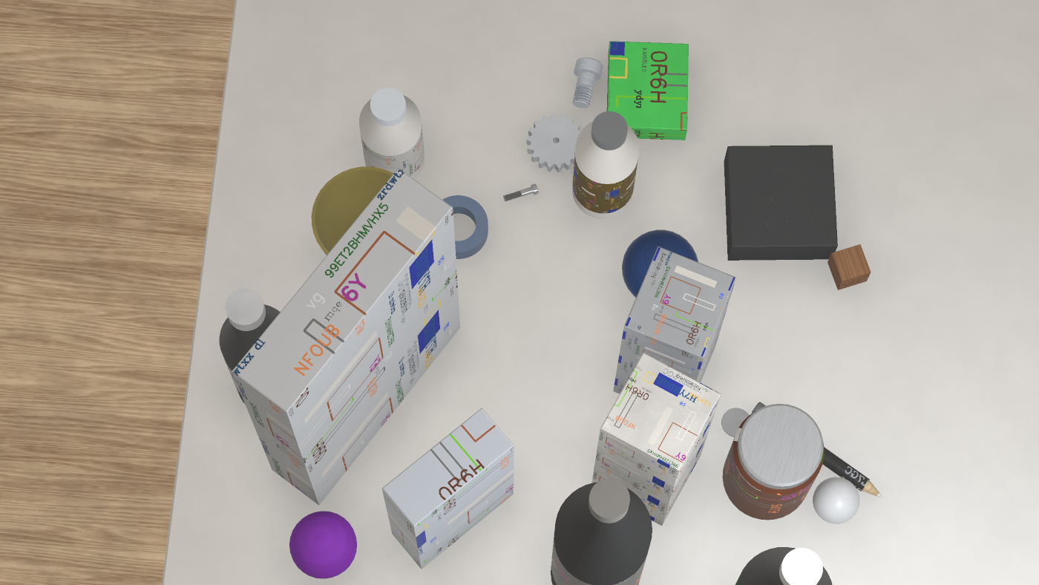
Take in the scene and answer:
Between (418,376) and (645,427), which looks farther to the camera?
(418,376)

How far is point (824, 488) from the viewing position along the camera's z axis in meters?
2.089

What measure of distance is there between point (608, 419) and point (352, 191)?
0.352m

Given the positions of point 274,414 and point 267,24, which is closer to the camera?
point 274,414

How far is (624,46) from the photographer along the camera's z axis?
221.2 centimetres

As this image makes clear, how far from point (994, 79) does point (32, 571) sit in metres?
1.311

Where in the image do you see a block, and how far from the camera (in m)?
[849,266], 2.154 m

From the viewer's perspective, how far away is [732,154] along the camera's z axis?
217.0 cm

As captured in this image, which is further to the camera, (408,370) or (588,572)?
(408,370)

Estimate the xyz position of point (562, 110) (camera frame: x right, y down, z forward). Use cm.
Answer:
(3.9, -16.3, 222.4)

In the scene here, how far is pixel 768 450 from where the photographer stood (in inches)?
78.86

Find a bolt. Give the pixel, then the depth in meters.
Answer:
(585, 80), 2.211 meters

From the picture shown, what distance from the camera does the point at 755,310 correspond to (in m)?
2.170

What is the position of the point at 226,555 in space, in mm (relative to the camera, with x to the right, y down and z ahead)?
(-249, 224, 2105)

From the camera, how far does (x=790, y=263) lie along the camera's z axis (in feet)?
7.162

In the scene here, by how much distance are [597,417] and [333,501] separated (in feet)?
0.785

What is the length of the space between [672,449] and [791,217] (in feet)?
1.071

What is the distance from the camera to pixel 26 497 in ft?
9.604

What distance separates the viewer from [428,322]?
80.09 inches
